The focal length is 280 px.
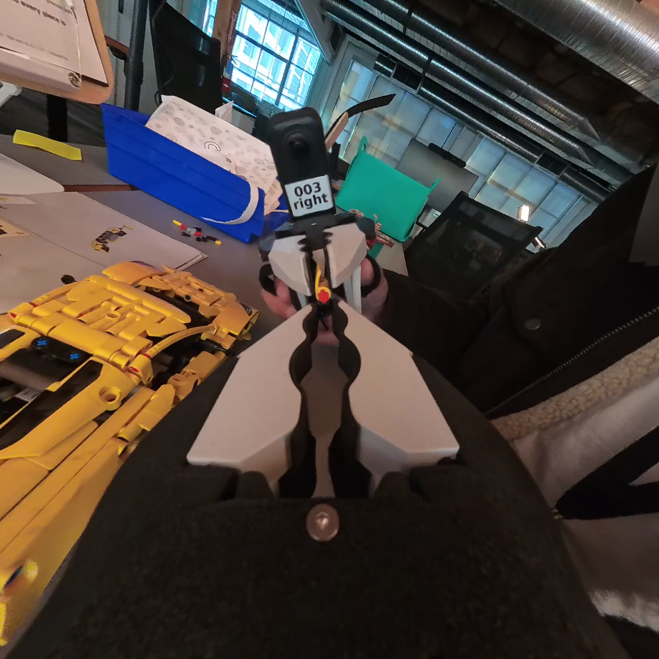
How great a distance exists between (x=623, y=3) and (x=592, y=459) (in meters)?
4.033

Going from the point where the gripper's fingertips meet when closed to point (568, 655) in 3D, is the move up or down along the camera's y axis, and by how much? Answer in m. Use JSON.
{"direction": "down", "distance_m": 0.058}

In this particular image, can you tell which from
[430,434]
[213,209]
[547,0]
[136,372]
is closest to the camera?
[430,434]

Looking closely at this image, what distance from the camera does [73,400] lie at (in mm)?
126

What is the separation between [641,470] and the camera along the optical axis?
0.192 metres

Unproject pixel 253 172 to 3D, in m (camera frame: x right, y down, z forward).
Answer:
(-0.152, -0.314, 0.551)

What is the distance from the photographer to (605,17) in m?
2.298

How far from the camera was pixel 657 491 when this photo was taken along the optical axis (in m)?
0.182

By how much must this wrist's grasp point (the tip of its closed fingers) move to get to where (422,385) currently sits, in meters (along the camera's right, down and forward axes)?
(0.028, 0.031, -0.069)

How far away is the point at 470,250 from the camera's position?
3.857 feet

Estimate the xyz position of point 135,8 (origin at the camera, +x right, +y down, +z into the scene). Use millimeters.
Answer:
(-356, -589, 507)

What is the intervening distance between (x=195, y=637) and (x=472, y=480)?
2.17 inches

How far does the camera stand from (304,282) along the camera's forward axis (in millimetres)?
135

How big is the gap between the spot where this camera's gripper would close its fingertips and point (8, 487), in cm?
14.9

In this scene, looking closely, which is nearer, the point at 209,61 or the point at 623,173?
the point at 209,61

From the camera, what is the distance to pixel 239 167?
0.546m

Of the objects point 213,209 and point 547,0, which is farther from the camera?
point 547,0

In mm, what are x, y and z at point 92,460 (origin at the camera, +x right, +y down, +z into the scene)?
(-106, 59, 123)

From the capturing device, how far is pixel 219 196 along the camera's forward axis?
0.468 m

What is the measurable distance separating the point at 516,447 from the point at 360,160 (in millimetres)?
1328

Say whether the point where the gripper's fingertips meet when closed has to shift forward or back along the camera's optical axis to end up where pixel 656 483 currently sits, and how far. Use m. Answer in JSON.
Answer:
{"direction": "forward", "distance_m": 0.030}

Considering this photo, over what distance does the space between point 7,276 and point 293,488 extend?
279mm

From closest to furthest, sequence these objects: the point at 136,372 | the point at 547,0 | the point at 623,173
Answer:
the point at 136,372
the point at 547,0
the point at 623,173

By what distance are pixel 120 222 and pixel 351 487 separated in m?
0.434

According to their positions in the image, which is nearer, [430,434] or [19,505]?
[430,434]

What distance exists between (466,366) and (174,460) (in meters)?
0.394

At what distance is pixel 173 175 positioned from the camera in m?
0.463
